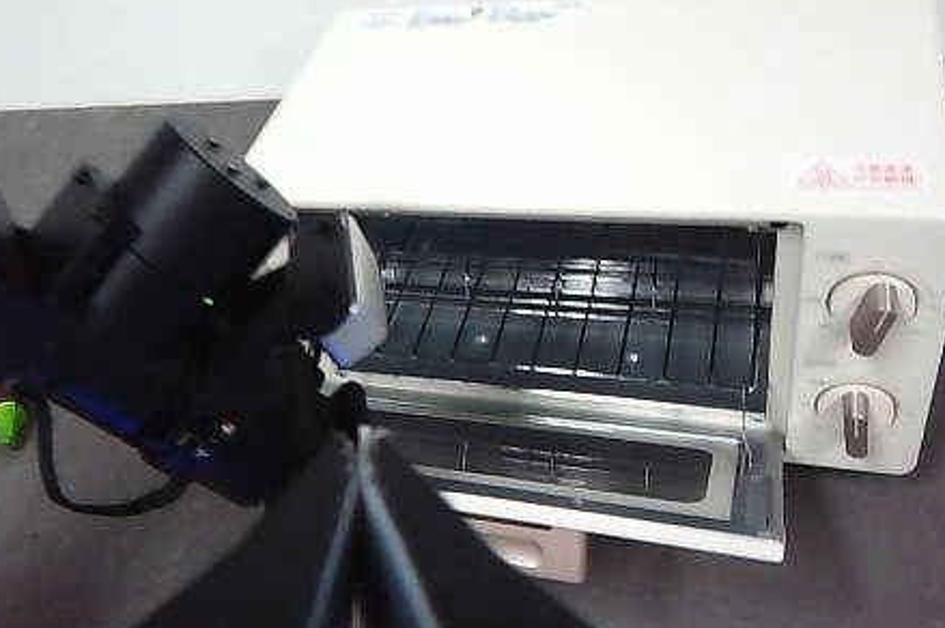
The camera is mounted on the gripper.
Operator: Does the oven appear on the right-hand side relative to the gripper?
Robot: Yes.
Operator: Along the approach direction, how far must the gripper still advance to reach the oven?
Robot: 410mm.
